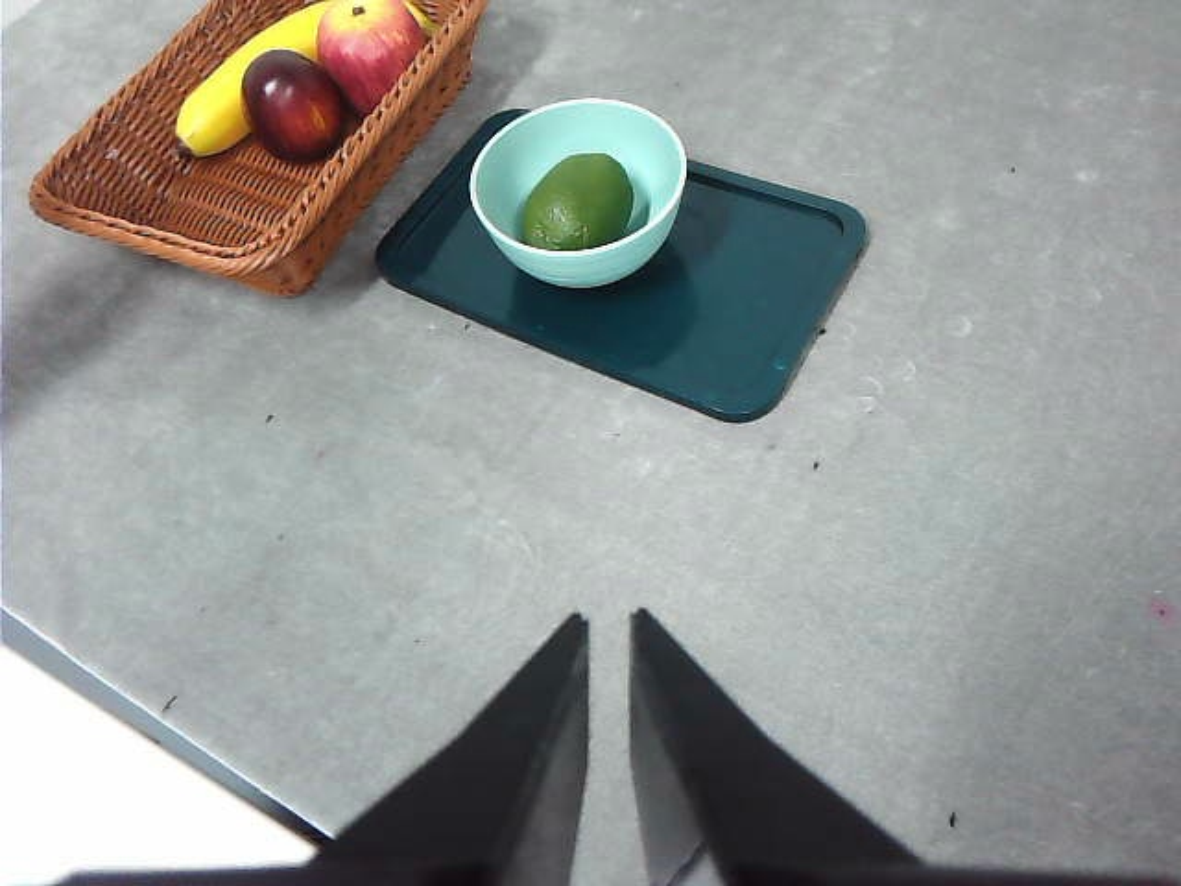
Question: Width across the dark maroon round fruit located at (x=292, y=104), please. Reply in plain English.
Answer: My estimate is 0.059 meters.

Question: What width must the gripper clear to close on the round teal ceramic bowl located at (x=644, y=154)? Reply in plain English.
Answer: It measures about 0.117 meters.

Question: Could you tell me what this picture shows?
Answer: A gripper points over a grey tabletop that holds a woven basket of fruit and a dark teal tray with a pale aqua bowl containing a green fruit.

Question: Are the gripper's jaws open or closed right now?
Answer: Nearly closed, with a narrow gap

